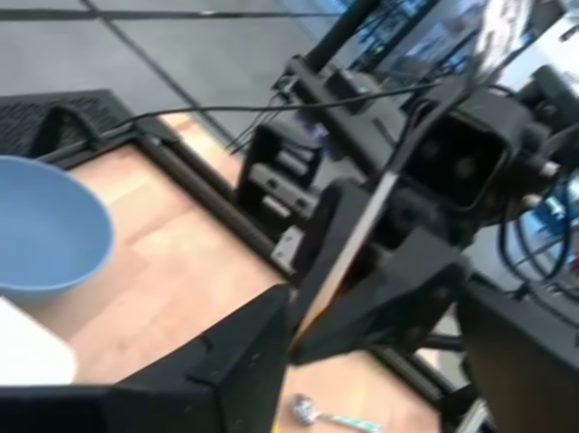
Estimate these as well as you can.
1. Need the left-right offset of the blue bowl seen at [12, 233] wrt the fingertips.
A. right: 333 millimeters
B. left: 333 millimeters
B
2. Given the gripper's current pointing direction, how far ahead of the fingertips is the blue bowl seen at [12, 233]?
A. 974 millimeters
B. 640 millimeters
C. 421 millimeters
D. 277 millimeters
D
